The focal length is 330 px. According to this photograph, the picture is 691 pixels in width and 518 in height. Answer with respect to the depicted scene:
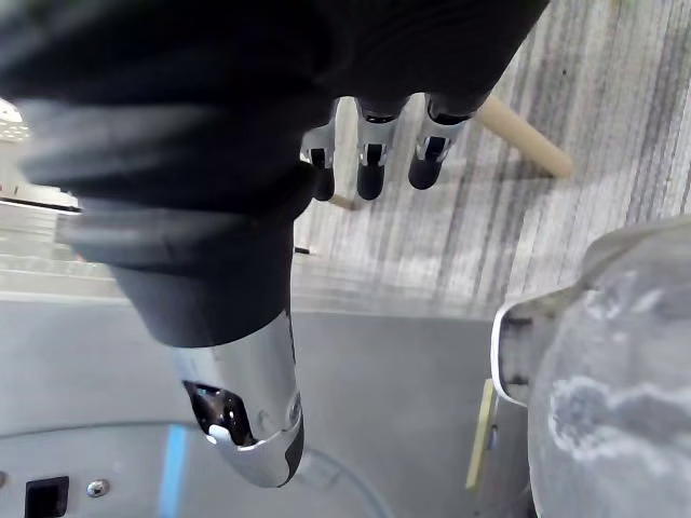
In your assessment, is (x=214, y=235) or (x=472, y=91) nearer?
(x=214, y=235)

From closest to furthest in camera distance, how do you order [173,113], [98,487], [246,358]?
[173,113]
[246,358]
[98,487]

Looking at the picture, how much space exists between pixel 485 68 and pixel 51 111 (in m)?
0.09

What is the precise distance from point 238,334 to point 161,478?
4.41 inches

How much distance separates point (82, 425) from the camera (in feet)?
0.45

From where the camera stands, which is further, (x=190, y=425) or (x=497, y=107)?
(x=497, y=107)

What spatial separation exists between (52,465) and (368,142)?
7.40 inches

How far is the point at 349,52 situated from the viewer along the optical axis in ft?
0.21

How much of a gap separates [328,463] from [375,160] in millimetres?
167

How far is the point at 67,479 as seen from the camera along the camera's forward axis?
0.390ft

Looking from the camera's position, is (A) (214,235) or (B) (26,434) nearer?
(A) (214,235)

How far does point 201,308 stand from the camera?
59 mm

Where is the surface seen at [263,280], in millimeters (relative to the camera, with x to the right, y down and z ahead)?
(-14, 2, 62)

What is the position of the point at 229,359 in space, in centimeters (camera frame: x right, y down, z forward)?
(-2.1, 1.8, 6.5)

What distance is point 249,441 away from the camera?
73 millimetres

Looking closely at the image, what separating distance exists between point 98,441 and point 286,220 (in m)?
0.14

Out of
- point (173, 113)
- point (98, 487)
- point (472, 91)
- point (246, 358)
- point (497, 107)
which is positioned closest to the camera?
point (173, 113)

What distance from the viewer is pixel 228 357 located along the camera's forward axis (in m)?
0.07

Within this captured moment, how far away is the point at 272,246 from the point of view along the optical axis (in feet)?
0.20

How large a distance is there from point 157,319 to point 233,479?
0.12m

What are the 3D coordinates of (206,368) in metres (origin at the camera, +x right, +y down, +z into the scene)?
(-0.026, 0.019, 0.065)

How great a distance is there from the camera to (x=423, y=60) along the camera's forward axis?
2.95 inches

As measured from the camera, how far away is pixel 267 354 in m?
0.07
